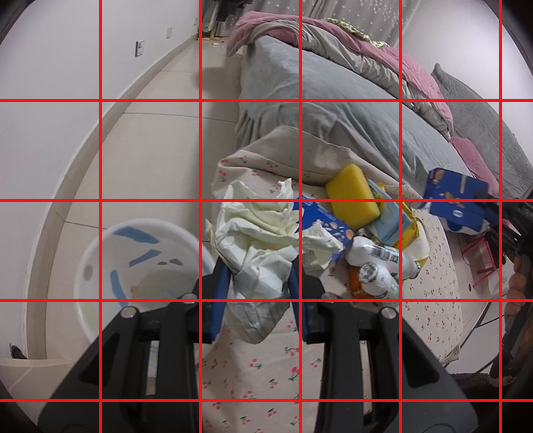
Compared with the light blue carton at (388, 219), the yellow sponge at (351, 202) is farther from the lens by 1.4 in.
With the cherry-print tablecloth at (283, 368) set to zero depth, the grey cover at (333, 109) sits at 3.5 in.
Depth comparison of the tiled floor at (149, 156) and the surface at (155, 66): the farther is the surface at (155, 66).
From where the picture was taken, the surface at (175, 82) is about 38.4 in away.
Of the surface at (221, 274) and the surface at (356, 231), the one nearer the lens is the surface at (221, 274).
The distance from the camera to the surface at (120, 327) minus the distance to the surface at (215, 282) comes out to -1.4 in.
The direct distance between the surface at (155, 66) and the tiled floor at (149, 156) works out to 31.3 in.
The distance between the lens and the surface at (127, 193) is 21.5 in.
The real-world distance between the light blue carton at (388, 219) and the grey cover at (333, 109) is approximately 6.6 in.
